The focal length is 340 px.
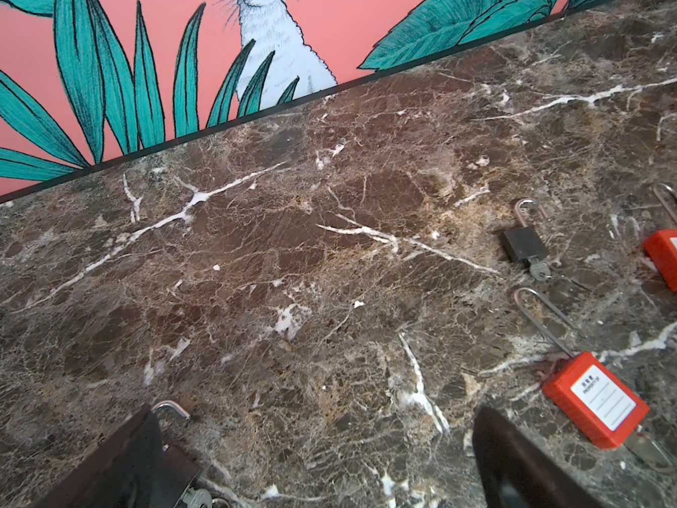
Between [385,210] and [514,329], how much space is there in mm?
148

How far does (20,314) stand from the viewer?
29.2 cm

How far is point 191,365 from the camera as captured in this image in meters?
0.276

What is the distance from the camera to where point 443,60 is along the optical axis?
0.464 m

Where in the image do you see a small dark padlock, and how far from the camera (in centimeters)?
[179, 468], 23.5 centimeters

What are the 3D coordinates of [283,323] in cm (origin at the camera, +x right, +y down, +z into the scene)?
(-4.9, 5.5, 29.4)

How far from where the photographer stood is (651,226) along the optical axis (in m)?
0.344

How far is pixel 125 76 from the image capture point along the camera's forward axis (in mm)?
343

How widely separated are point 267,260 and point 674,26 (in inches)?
25.21

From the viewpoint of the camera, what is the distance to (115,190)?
0.357 meters

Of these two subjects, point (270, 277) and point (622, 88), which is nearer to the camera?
point (270, 277)

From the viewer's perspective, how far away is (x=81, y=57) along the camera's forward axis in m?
0.311

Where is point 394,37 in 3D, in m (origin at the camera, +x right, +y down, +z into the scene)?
(0.075, -0.280, 0.460)

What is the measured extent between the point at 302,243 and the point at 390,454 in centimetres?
17.7

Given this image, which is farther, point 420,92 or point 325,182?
point 420,92

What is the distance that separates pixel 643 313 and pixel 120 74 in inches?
21.13

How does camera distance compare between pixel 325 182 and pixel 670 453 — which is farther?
pixel 325 182

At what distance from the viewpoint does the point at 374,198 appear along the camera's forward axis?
14.02 inches
